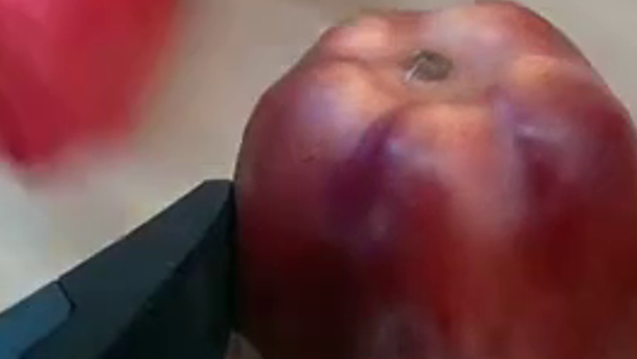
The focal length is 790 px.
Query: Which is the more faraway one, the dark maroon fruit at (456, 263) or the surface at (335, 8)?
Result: the surface at (335, 8)
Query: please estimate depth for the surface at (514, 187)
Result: 80 mm
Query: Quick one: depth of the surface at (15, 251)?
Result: 291 mm
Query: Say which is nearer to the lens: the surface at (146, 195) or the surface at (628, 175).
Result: the surface at (628, 175)
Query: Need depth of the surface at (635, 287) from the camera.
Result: 86 mm
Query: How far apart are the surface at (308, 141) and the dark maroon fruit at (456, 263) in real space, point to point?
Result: 22 mm
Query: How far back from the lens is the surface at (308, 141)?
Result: 90 mm
